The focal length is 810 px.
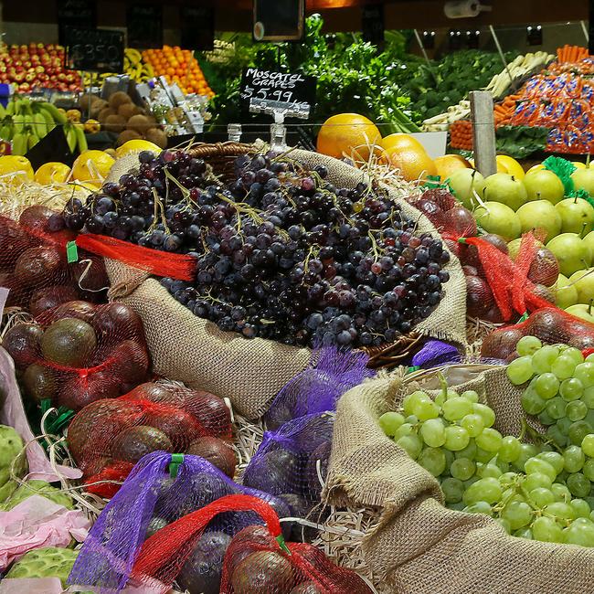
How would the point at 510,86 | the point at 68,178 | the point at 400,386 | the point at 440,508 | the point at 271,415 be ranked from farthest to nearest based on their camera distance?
1. the point at 510,86
2. the point at 68,178
3. the point at 271,415
4. the point at 400,386
5. the point at 440,508

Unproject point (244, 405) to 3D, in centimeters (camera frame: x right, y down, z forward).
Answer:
(-13, 26, 197)

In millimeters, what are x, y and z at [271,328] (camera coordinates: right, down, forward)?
(-63, 78, 2020)

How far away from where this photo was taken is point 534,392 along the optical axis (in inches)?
56.1

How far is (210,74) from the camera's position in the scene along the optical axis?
20.0 ft

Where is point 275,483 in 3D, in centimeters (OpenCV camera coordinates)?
(-4, 35, 152)

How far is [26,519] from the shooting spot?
1.53 meters

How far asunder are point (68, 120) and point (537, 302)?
158 inches

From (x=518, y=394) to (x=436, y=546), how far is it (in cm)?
49

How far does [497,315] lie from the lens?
2391 mm

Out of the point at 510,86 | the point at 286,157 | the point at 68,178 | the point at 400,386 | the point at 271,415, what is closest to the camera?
the point at 400,386

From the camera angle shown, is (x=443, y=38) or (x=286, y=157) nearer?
(x=286, y=157)

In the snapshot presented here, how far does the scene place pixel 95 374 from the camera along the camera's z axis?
6.19 ft

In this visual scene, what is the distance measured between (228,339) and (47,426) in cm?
47

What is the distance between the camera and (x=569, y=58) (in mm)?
6184

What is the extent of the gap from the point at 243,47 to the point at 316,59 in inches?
45.0

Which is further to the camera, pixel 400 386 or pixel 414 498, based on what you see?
pixel 400 386

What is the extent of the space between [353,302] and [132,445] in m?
0.69

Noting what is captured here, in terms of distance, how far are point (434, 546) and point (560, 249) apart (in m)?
1.80

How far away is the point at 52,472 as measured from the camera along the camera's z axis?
1.66 m

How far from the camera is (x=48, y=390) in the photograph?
1861mm

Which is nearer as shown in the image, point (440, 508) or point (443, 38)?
point (440, 508)

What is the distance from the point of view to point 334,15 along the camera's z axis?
7605mm
